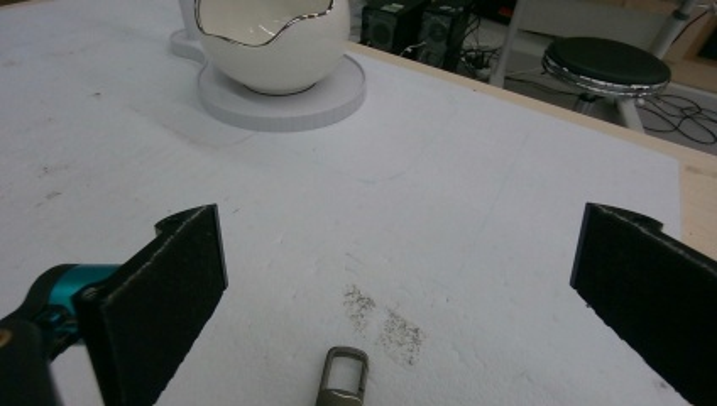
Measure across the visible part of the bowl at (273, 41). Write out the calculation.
True span ≈ 11.7 cm
Opposite edges: (203, 47), (344, 47)
Span in pixels = 344 - 203 = 141 px
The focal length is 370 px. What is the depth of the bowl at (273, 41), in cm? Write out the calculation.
Distance = focal length × true span / span in pixels = 370 × 11.7 / 141 = 30.7 cm
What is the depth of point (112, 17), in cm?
49.8
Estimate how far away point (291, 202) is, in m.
0.262
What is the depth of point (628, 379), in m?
0.184
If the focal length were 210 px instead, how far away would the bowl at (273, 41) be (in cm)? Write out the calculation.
Distance = focal length × true span / span in pixels = 210 × 11.7 / 141 = 17.4 cm
